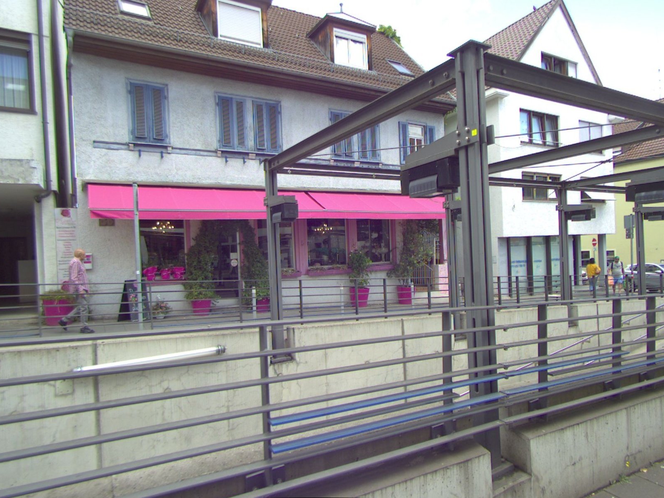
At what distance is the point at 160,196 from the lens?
32.8 ft

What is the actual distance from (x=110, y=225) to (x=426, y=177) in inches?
388

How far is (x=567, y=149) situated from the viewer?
4.81 m

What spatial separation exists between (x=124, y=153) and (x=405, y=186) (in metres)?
9.86

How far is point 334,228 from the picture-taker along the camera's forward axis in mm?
17808

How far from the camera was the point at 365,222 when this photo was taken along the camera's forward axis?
17.0 metres

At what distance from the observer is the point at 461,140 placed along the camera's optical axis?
228 centimetres

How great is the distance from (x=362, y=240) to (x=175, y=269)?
780 centimetres

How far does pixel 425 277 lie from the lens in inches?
249

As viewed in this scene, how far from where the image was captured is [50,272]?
375 inches

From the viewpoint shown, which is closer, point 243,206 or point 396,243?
point 243,206

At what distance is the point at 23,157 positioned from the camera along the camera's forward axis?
27.7 ft

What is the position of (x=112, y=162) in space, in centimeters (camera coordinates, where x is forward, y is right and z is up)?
(1019, -557, 211)

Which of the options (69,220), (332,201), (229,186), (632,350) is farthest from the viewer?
(332,201)

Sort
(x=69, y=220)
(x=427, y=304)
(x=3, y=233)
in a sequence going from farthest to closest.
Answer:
(x=3, y=233), (x=69, y=220), (x=427, y=304)

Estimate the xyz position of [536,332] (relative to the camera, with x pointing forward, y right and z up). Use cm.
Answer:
(729, 359, -141)

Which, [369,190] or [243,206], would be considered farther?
[369,190]

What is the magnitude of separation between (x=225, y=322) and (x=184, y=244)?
2.82m

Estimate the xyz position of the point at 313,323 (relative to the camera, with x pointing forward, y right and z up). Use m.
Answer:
(9.80, -0.46, -1.71)

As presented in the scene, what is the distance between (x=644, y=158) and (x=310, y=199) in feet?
98.6

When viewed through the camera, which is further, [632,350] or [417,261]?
[417,261]

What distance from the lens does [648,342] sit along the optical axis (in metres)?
9.12

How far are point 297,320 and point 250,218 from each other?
141 inches
